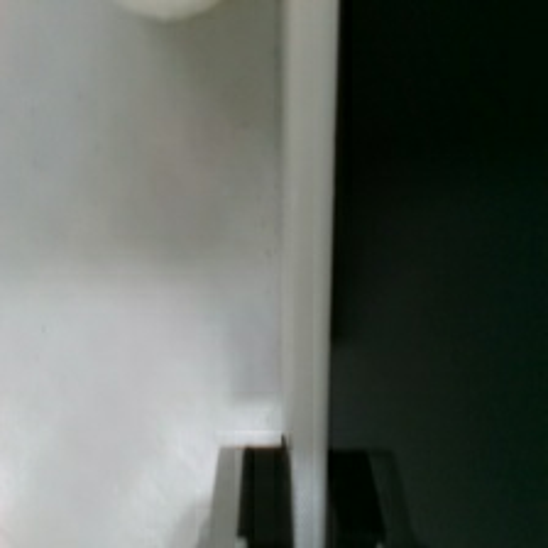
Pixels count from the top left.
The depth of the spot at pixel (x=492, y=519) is 12 centimetres.
